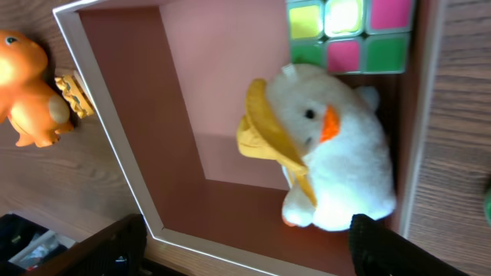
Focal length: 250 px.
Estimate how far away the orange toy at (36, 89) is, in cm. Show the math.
Physical span ~ 12.4 cm
Endpoints: (36, 44), (36, 145)
Apparent span = 145 - 44 = 101 px
Distance from the camera = focal length * physical span / apparent span = 250 * 12.4 / 101 = 30.7 cm
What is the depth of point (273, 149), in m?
0.109
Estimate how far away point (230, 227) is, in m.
0.228
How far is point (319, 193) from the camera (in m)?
0.148
